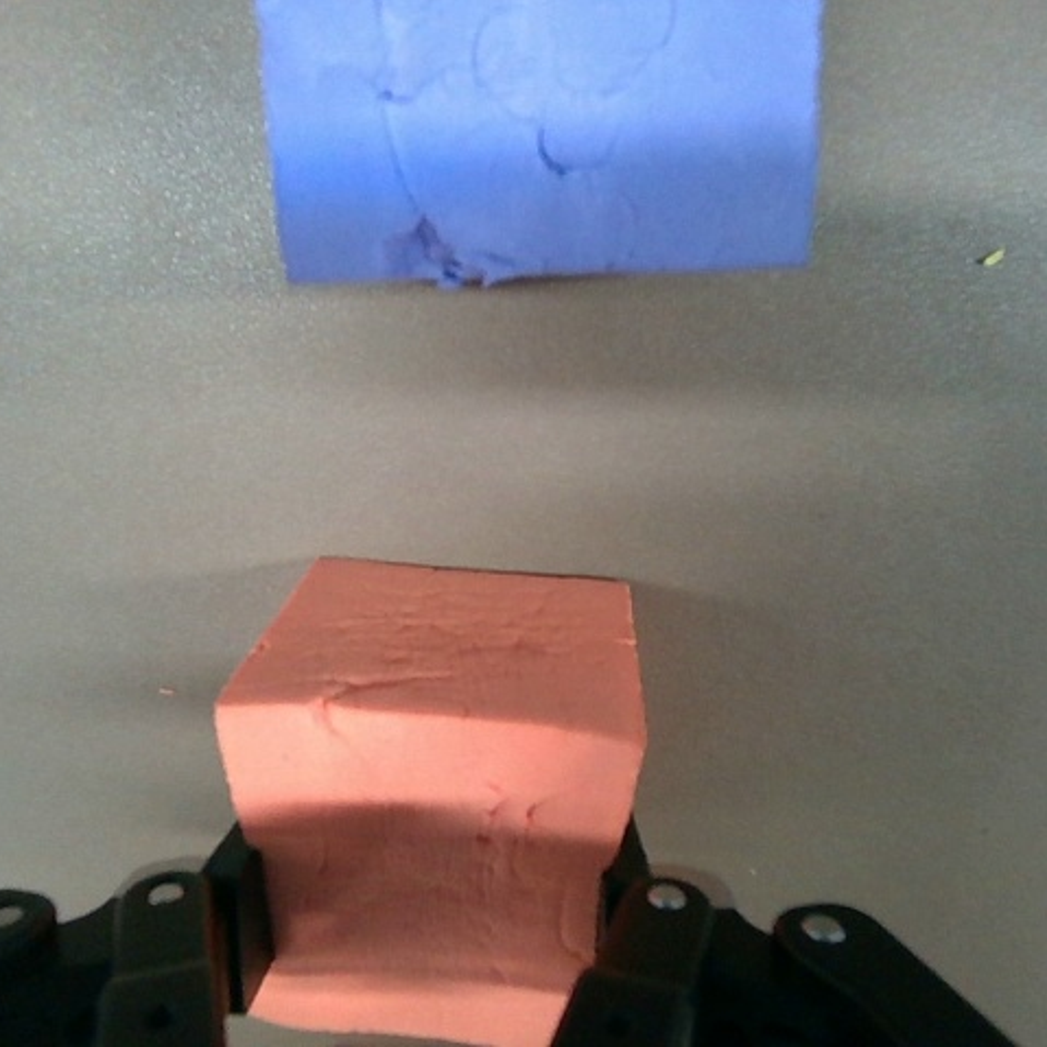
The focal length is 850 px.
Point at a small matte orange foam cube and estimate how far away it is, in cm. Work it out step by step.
Location: (433, 728)
Endpoints: (230, 787), (629, 819)
Span in pixels = √((629 - 230)² + (819 - 787)²) = 400 px
Real span ≈ 6.0 cm
Distance from the camera = focal length × real span / span in pixels = 850 × 6.0 / 400 = 12.8 cm
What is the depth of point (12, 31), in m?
0.143
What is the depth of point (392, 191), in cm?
9.6
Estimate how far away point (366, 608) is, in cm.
15.2
